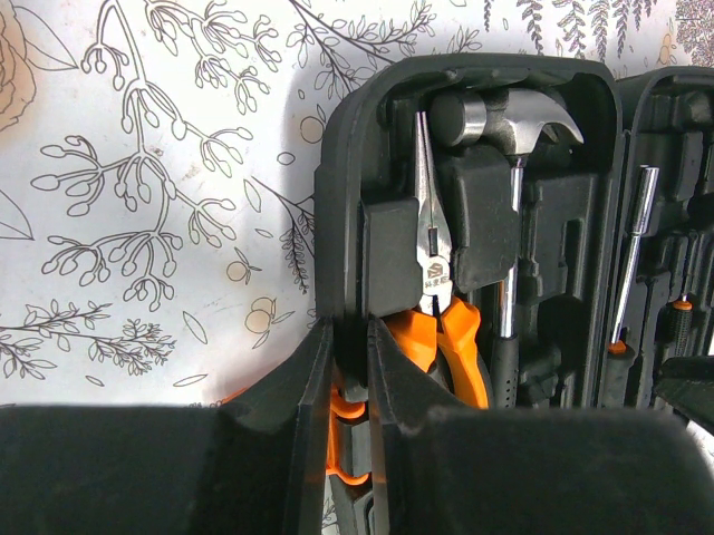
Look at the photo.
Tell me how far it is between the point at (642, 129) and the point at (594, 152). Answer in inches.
2.6 inches

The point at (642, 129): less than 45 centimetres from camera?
yes

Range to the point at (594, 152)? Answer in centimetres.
19.3 centimetres

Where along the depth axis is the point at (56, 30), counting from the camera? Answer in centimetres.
10.6 centimetres

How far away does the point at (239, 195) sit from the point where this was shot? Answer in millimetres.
140 millimetres

